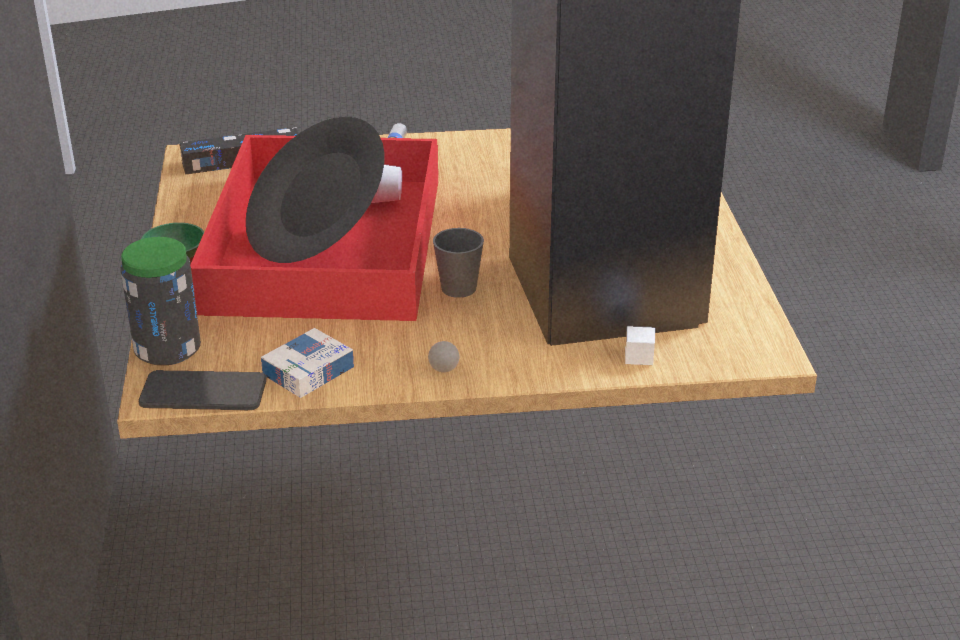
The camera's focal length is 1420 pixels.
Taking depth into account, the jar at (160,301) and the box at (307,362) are 0.20 metres apart.
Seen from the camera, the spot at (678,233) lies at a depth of 1.80 metres.
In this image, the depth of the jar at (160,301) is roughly 1.76 metres.
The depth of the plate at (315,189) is 2.01 metres.
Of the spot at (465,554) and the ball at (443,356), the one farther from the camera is the spot at (465,554).
